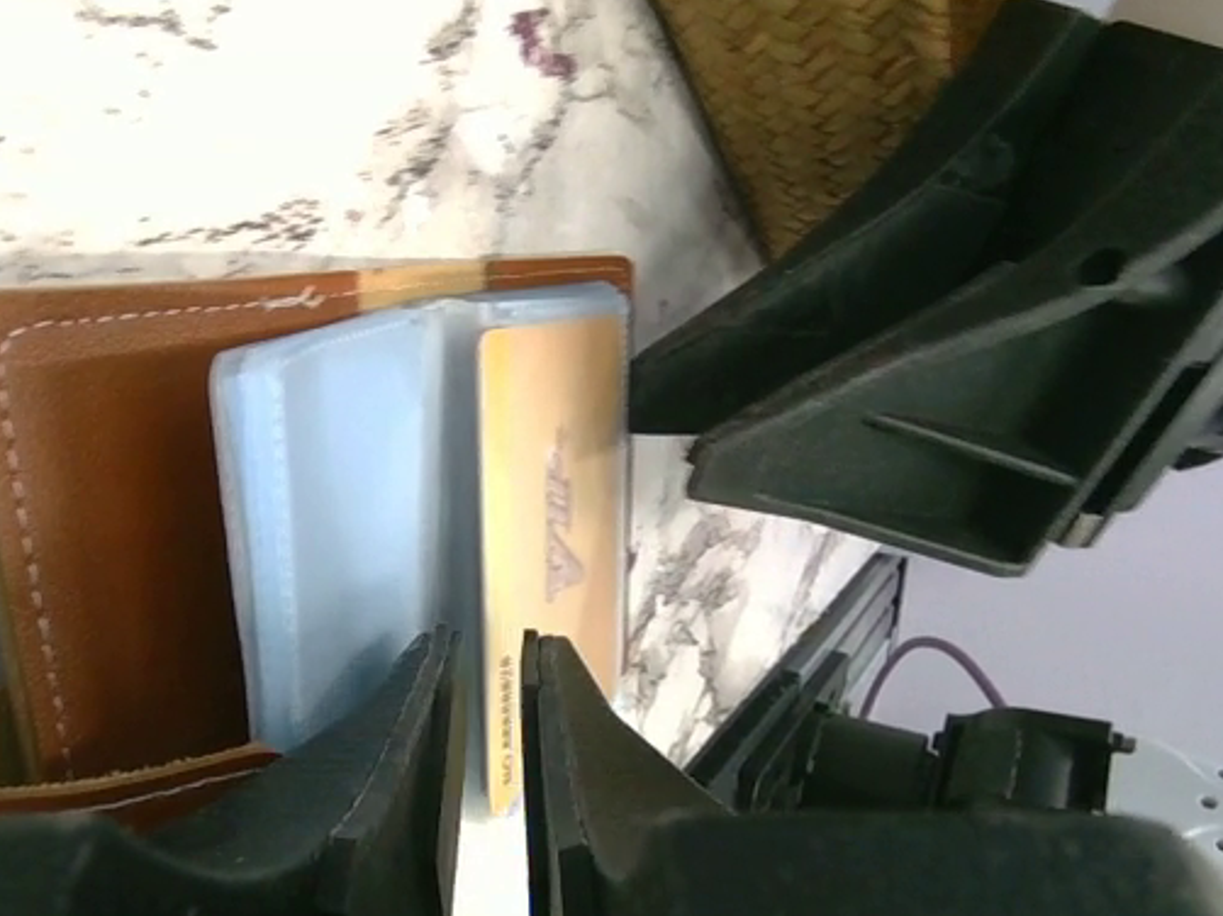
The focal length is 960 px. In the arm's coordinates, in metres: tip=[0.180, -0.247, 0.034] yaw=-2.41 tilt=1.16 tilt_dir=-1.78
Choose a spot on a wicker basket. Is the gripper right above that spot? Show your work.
Wicker basket: pixel (812, 42)
Going straight down, the gripper lands at: (360, 625)
Offset right in the picture ≈ 0.110 m
Offset up in the picture ≈ 0.103 m
Picture right, in the arm's axes = (cos(yaw), sin(yaw)) = (cos(-2.41), sin(-2.41)) = (-0.744, -0.668)
Picture up, in the arm's axes = (-sin(yaw), cos(yaw)) = (0.668, -0.744)
Move = offset right × picture right + offset up × picture up = 0.110 × (-0.744, -0.668) + 0.103 × (0.668, -0.744) = (-0.013, -0.150) m
New position = tip + move = (0.180, -0.247) + (-0.013, -0.150) = (0.167, -0.397) m
Length of the move = √((-0.013)² + (-0.150)²) = 0.151 m
Lined up (within 0.02 m)? 0.151 ≥ 0.02, so no
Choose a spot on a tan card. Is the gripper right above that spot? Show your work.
Tan card: pixel (554, 378)
Going straight down, the gripper lands at: (360, 625)
Offset right in the picture ≈ 0.034 m
Offset up in the picture ≈ 0.038 m
Picture right, in the arm's axes = (cos(yaw), sin(yaw)) = (cos(-2.41), sin(-2.41)) = (-0.744, -0.668)
Picture up, in the arm's axes = (-sin(yaw), cos(yaw)) = (0.668, -0.744)
Move = offset right × picture right + offset up × picture up = 0.034 × (-0.744, -0.668) + 0.038 × (0.668, -0.744) = (0.000, -0.051) m
New position = tip + move = (0.180, -0.247) + (0.000, -0.051) = (0.180, -0.298) m
Length of the move = √(0.000² + (-0.051)²) = 0.051 m
Lined up (within 0.02 m)? 0.051 ≥ 0.02, so no
